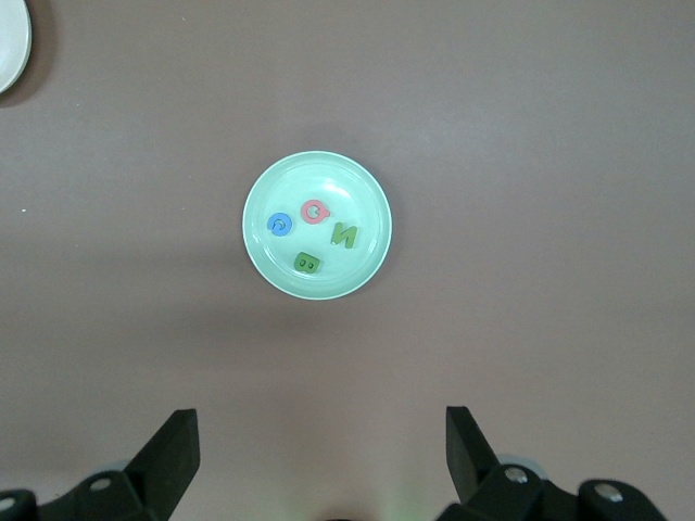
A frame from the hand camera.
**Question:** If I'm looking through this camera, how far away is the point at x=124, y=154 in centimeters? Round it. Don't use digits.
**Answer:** fifty-seven centimetres

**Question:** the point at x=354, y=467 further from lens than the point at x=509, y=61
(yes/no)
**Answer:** yes

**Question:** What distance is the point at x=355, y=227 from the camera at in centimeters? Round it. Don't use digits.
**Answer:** fifty-eight centimetres

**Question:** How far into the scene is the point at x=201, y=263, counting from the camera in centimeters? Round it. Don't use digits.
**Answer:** sixty centimetres

